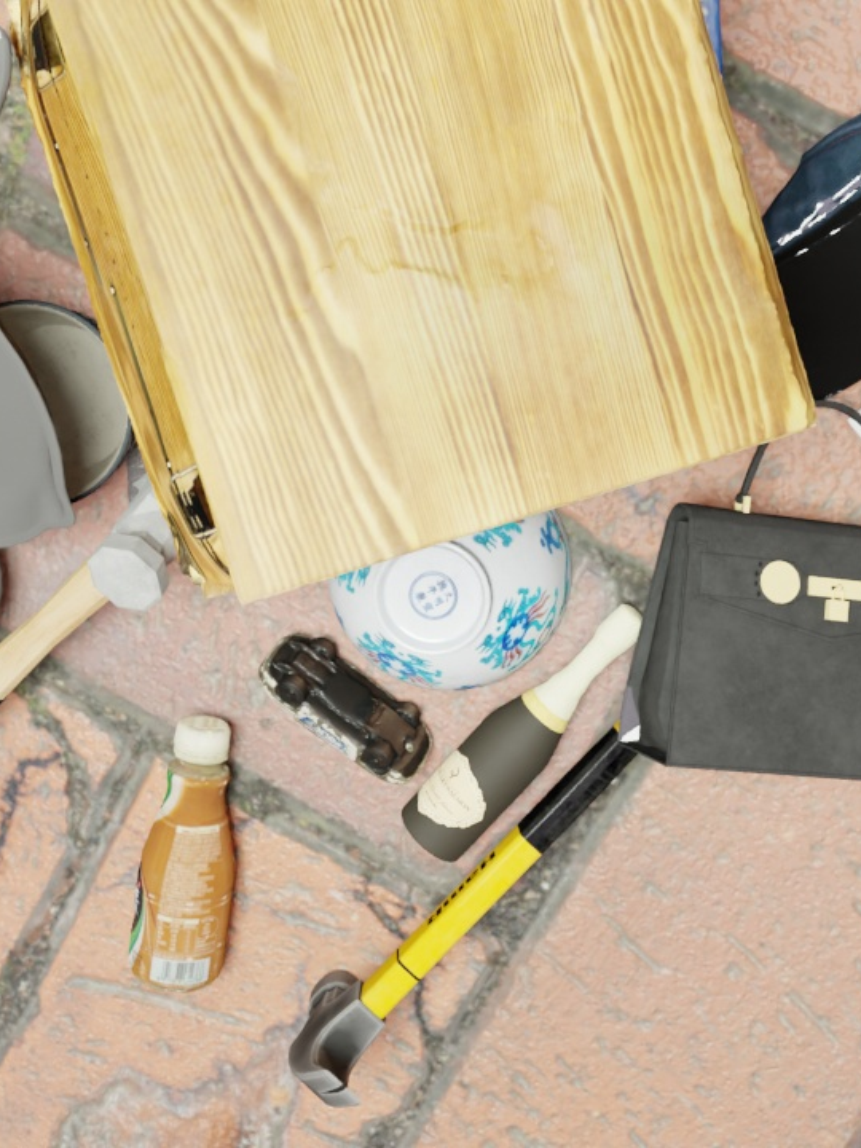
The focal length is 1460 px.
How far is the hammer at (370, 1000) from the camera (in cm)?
83.5
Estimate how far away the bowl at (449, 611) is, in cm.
82.1
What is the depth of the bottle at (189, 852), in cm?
88.7
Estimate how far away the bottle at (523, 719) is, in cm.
84.8
